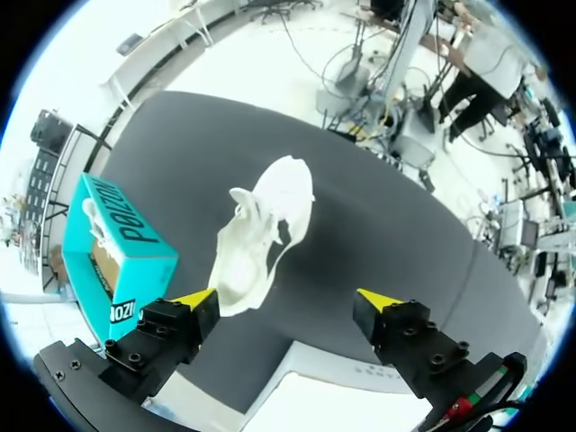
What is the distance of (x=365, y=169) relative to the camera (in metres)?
0.35

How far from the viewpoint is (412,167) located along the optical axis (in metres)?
0.98

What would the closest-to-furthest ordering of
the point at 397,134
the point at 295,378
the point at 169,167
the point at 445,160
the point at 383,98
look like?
the point at 295,378 → the point at 169,167 → the point at 383,98 → the point at 397,134 → the point at 445,160

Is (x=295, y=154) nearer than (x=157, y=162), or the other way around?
(x=295, y=154)

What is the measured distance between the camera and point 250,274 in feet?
0.86

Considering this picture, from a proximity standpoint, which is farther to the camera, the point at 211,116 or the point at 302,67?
the point at 302,67

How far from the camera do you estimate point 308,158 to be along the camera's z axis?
370mm

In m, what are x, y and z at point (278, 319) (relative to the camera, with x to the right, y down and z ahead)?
(-0.018, 0.186, 0.326)

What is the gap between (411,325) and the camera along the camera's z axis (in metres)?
0.06

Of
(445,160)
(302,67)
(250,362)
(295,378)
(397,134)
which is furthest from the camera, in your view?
(302,67)

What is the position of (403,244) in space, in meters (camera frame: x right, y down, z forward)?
(0.227, 0.046, 0.323)

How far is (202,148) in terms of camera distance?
15.83 inches

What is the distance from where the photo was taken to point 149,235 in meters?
0.34

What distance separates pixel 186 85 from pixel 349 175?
219.6 centimetres

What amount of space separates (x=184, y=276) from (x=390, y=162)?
1.13 metres

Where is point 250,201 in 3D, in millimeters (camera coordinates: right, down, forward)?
(-41, -22, 205)

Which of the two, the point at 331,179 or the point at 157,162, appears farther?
the point at 157,162

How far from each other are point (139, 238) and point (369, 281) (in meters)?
0.46

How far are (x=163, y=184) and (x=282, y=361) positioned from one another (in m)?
0.49

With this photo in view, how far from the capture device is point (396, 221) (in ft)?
1.09

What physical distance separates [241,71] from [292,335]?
6.772 ft

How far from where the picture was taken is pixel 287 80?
1317 millimetres

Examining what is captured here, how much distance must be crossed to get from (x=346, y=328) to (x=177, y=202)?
450 millimetres
